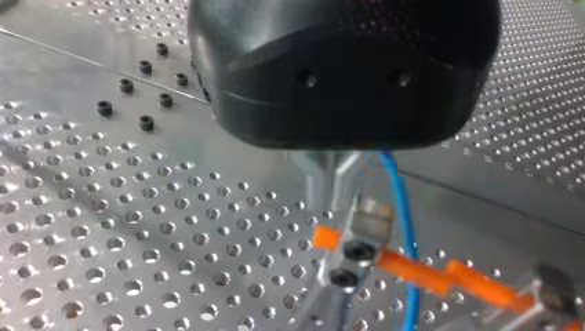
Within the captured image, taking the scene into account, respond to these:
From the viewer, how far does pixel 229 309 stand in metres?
0.221

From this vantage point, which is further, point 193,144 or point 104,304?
point 193,144

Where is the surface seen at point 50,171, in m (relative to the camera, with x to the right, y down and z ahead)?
(-0.147, -0.004, 0.250)

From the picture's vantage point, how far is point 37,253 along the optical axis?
216mm

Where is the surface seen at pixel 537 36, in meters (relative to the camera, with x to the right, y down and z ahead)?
(0.352, -0.208, 0.615)

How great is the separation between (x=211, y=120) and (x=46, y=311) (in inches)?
6.60

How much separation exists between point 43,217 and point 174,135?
0.098 meters

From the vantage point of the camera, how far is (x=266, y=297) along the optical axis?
0.231 meters

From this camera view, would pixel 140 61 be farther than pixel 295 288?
Yes

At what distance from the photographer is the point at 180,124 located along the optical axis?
11.99 inches

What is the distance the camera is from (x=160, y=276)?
0.738 feet

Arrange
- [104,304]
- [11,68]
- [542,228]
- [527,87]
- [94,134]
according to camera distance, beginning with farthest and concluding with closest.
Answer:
1. [527,87]
2. [542,228]
3. [11,68]
4. [94,134]
5. [104,304]

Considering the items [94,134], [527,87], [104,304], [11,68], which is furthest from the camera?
[527,87]

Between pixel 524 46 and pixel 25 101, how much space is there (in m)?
0.591

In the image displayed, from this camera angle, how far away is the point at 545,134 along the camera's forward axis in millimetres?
430

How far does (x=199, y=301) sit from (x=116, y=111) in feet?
0.513

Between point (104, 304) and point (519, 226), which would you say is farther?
point (519, 226)

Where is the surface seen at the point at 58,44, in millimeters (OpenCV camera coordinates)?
(-187, -105, 330)

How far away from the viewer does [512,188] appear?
35.4 cm

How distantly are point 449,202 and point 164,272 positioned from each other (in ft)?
0.701

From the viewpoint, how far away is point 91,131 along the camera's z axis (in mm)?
279

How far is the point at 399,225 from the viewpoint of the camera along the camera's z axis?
29.2 cm

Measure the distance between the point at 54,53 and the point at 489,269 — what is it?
35.6cm
